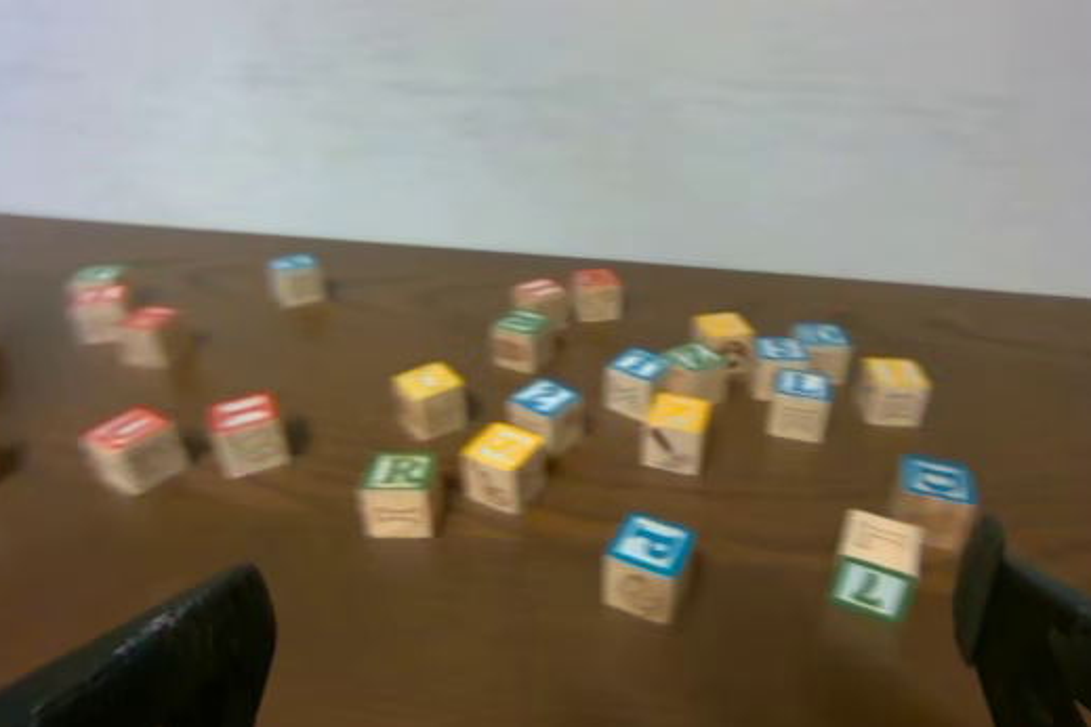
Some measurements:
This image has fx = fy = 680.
<question>Based on the photo, is the green-faced cube near [398, 492] too wide to grip with fingers that open to 8 cm?
A. No B. Yes</question>
<answer>A</answer>
<question>i want the green-faced cube near [398, 492] where the red-bordered cube near [249, 442] is. how far left/right, up/down and forward/back in camera terms?
A. 9.1 cm to the left; 1.9 cm up; 4.1 cm forward B. 9.1 cm to the right; 1.9 cm up; 4.1 cm forward</question>
<answer>A</answer>
